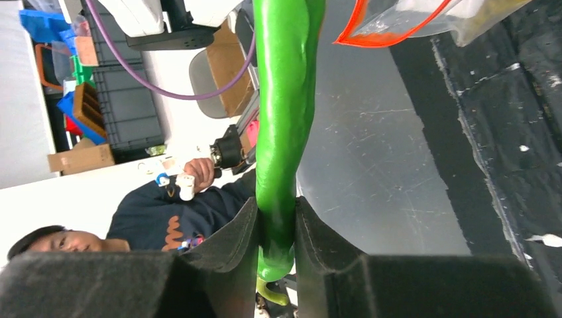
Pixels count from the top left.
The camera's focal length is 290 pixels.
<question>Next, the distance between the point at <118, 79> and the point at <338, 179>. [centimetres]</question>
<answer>Looks like 207.2 centimetres.</answer>
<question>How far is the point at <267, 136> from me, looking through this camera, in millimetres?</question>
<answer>Around 92 millimetres.</answer>
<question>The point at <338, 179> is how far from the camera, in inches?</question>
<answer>That's 21.9 inches.</answer>
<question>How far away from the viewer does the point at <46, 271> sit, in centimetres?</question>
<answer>Roughly 3.2 centimetres from the viewpoint.</answer>
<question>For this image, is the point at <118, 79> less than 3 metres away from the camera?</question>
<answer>yes</answer>
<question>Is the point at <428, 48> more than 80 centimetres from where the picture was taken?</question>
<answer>no</answer>
